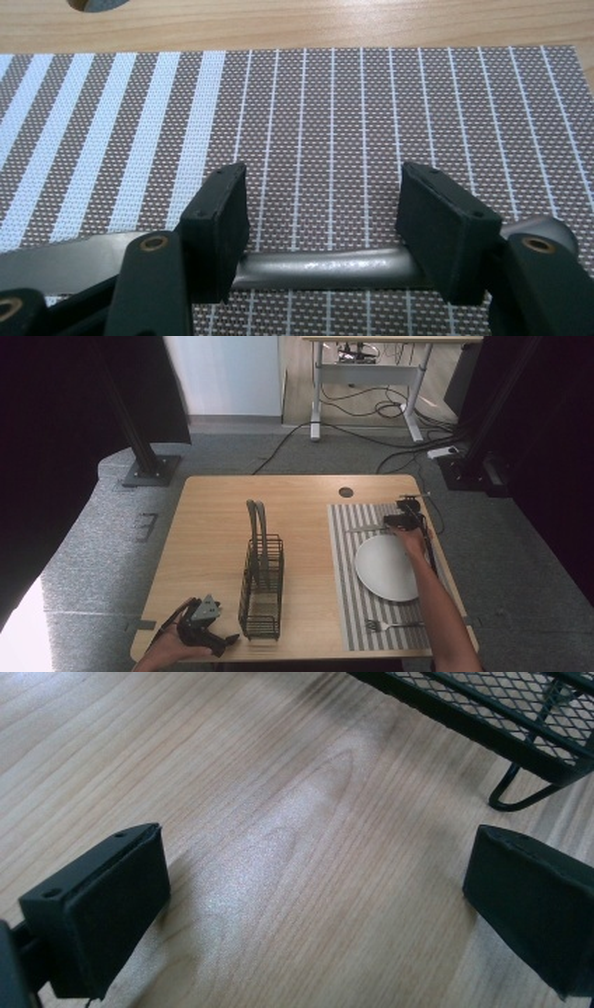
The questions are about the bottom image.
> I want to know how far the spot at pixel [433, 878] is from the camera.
The depth is 12.6 cm.
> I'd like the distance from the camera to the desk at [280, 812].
The depth is 13.4 cm.
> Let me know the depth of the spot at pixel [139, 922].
Around 7.9 cm.
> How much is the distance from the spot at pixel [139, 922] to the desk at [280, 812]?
Close to 7.3 cm.
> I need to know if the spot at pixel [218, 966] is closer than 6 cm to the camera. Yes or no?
no
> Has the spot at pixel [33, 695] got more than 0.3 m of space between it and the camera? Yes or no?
no
